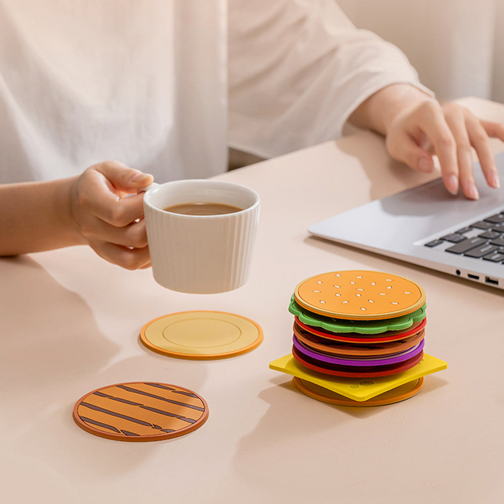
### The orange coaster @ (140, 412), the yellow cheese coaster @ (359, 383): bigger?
The yellow cheese coaster

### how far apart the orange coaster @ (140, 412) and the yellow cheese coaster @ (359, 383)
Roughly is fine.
~16 centimetres

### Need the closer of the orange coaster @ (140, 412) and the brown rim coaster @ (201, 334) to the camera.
The orange coaster

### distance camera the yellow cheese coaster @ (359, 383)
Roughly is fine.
~76 centimetres

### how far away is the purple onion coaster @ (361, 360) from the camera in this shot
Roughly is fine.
~75 centimetres

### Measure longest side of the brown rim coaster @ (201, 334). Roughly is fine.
~10 centimetres

